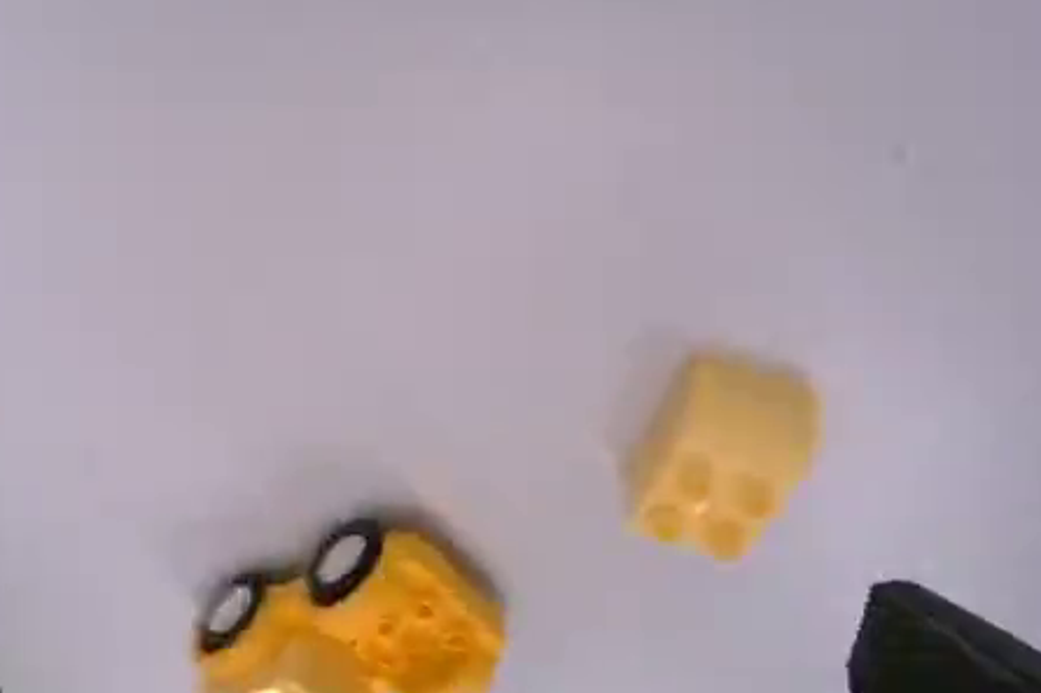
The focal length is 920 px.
Could you tell me how long the paler yellow block at (x=729, y=444) is in the real world? Reply in plain English.
It's 5.2 centimeters long.

would the paler yellow block at (x=729, y=444) be more than 7 centimeters across
Yes or no?
no

Estimate depth: the yellow car. Reply in plain English.
Maybe 27.4 centimeters.

Taking depth into account, what's the distance between the paler yellow block at (x=729, y=444) and the yellow car at (x=304, y=654)? Reply in plain English.
Just about 14.0 centimeters.

